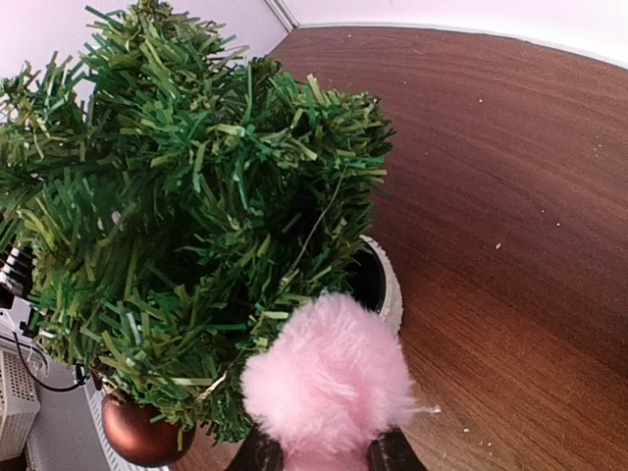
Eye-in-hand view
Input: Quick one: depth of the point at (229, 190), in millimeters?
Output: About 92 millimeters
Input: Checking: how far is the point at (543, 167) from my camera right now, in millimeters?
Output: About 259 millimeters
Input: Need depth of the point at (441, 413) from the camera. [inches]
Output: About 8.6 inches
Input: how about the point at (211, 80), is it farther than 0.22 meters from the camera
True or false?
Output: False
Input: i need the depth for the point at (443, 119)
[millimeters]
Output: About 342 millimeters
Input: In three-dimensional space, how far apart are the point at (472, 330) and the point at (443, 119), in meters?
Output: About 0.231 meters
